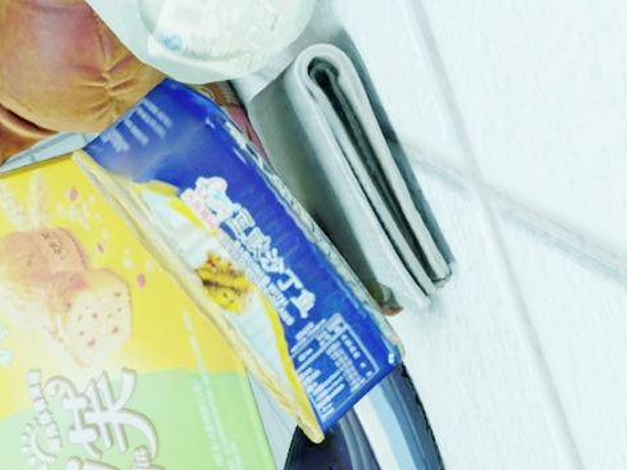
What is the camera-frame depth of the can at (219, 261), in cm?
45.8
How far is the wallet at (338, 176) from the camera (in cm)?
49.2
